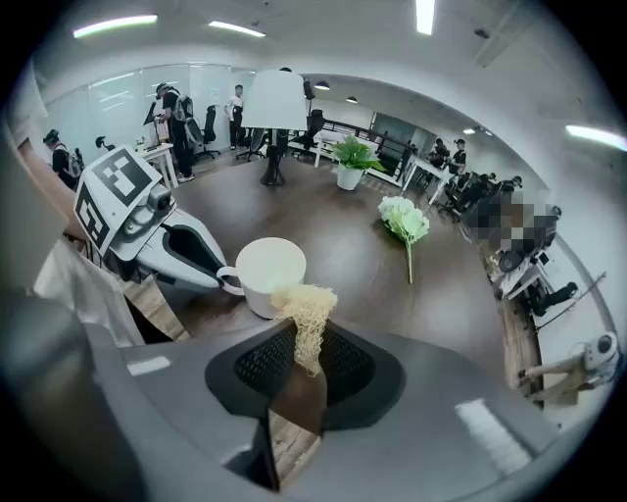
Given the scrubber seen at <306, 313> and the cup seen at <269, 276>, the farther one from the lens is the cup.
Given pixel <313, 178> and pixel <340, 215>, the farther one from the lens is pixel <313, 178>.
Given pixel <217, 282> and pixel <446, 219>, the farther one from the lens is pixel <446, 219>.
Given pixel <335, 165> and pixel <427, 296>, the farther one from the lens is pixel <335, 165>.
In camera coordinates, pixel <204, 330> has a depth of 17.2 cm.
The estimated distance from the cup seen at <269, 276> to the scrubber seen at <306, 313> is 7.6 cm.
